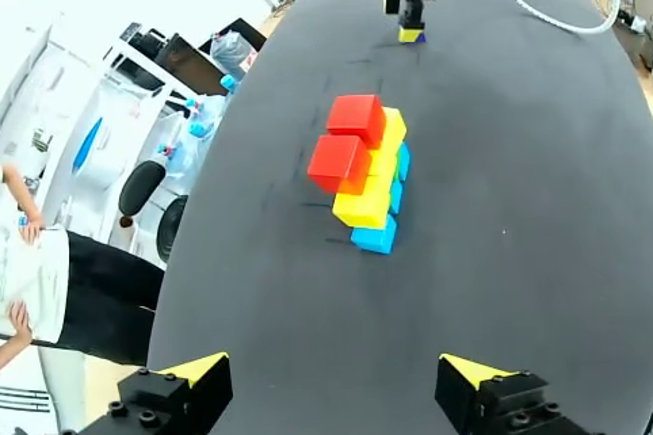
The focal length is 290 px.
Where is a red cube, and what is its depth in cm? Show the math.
Position in the image: (338, 167)
Edges: (309, 162), (369, 166)
Apparent size = sqrt((369 - 309)^2 + (166 - 162)^2) = 60 px
True size ≈ 3.9 cm
Distance from the camera = focal length * true size / apparent size = 290 * 3.9 / 60 = 18.9 cm
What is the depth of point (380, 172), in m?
0.19
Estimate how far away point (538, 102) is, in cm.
22.4
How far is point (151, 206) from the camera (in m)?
1.16
